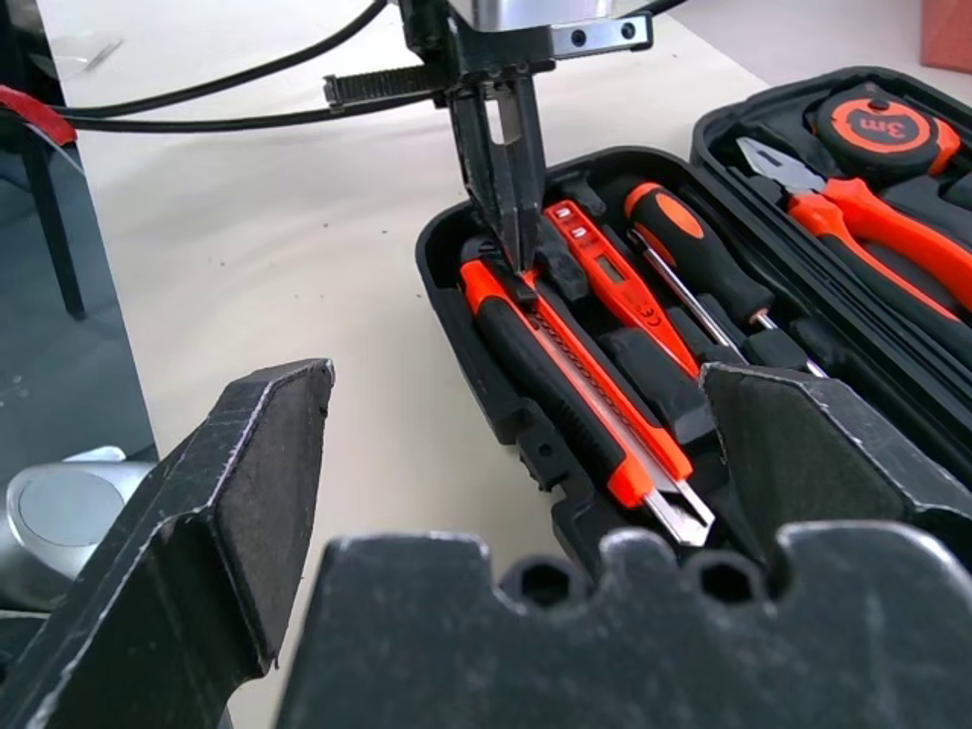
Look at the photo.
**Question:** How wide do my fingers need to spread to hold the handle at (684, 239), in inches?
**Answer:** It measures about 0.9 in.

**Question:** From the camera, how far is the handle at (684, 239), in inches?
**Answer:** It's roughly 10.3 in from the lens.

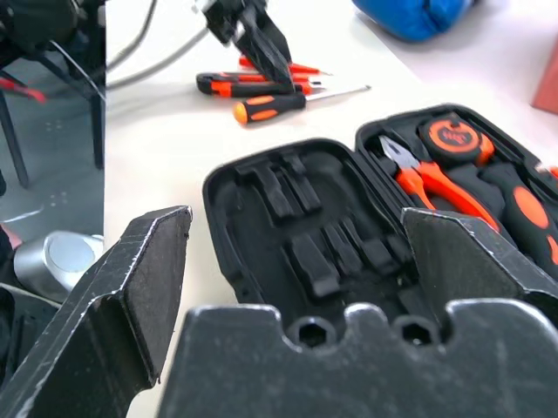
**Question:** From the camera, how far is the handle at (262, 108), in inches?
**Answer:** It's roughly 14.6 in from the lens.

